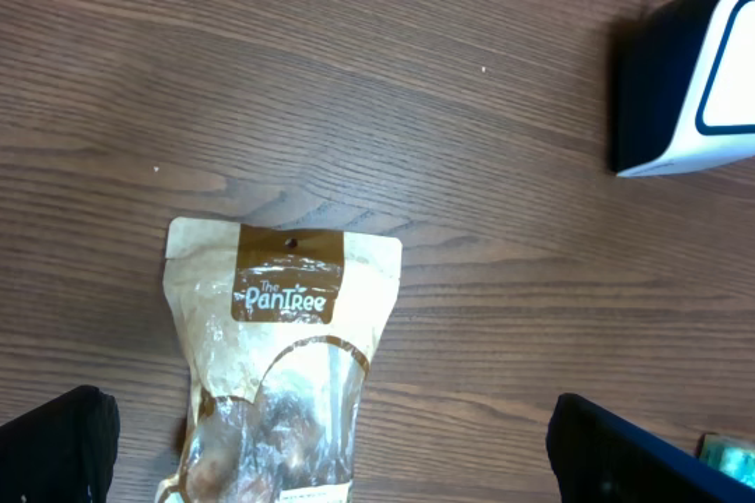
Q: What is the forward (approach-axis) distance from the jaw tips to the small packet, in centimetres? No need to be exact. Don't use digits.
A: eighteen centimetres
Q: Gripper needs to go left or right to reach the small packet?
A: left
